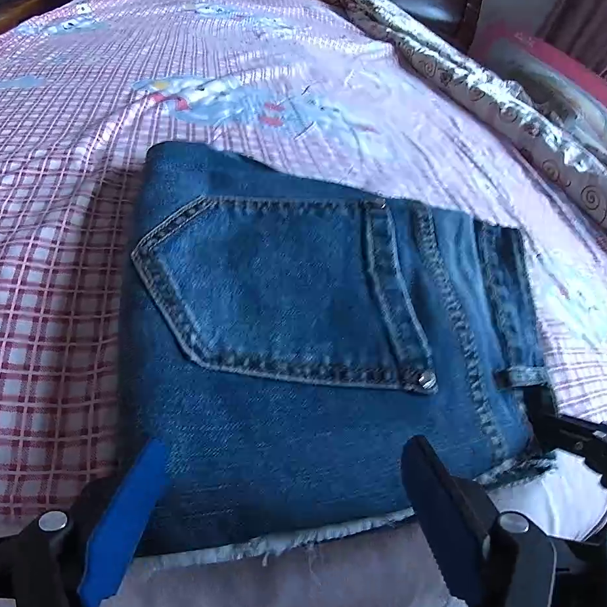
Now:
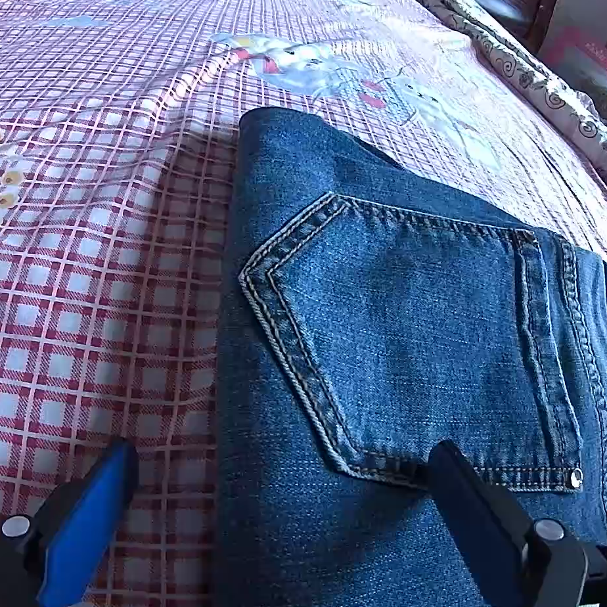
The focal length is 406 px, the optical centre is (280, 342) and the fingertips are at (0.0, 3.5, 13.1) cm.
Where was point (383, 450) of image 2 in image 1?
[232, 352]
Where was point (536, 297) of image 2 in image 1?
[381, 247]
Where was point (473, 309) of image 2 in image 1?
[316, 260]
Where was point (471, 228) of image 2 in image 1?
[321, 204]
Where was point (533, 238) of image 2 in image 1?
[382, 205]
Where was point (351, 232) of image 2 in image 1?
[215, 219]
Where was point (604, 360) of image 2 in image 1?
[468, 294]
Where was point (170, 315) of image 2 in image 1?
[96, 291]
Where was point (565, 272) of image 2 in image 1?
[420, 228]
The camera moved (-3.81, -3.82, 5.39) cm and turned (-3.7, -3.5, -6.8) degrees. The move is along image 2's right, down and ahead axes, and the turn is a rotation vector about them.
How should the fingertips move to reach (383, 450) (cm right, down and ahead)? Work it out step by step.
In image 1: (232, 352)
Lens distortion: small
Without the rotation = (232, 352) rotated by (3.7, 3.5, 6.8) degrees = (258, 322)
Disparity in y = 322 - 450 = -128 px
Pixels from centre = 322 - 342 = -20 px
Depth = (focal length * move down - pixels from centre * move ahead) / disparity = (406 * (-3.82) - (-20) * 5.39) / (-128) = (-1550.92 - (-107.8)) / (-128) = -1443.12 / (-128) = 11.3 cm
Right of the camera ≈ 3.0 cm
Down from the camera ≈ 3.1 cm
Offset = (right, down, depth) - fingertips = (3.0, 3.1, 11.3) - (0.0, 3.5, 13.1) = (3.0, -0.4, -1.8) cm
Would the fingertips close on that exact spot? maybe
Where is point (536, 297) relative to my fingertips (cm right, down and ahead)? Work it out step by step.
In image 1: (381, 247)
Lens distortion: too large to triangulate
Depth ≈ 15.5 cm
Right of the camera ≈ 11.5 cm
Down from the camera ≈ -2.0 cm
Offset = (right, down, depth) - fingertips = (11.5, -2.0, 15.5) - (0.0, 3.5, 13.1) = (11.5, -5.5, 2.4) cm
Would the fingertips close on that exact spot? no
